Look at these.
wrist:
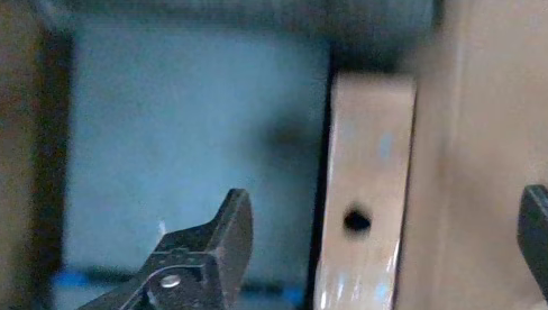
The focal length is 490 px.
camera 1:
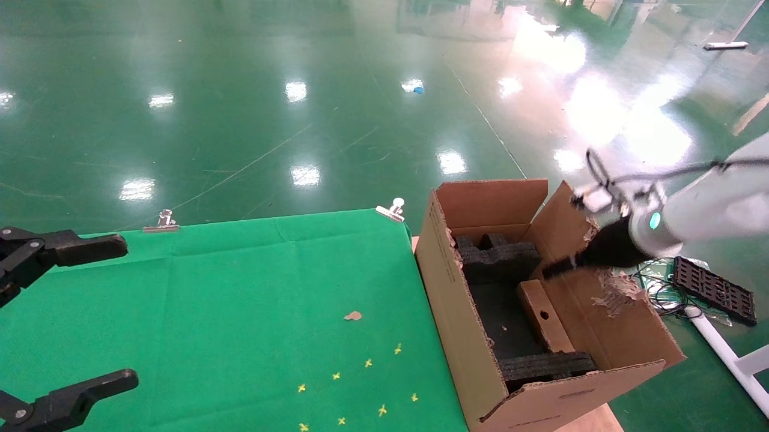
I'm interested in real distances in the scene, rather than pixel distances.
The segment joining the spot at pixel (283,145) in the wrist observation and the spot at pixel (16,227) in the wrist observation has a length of 0.18 metres.
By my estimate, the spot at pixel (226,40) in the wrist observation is 0.33 metres from the camera.
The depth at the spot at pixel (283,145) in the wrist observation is 0.34 metres.
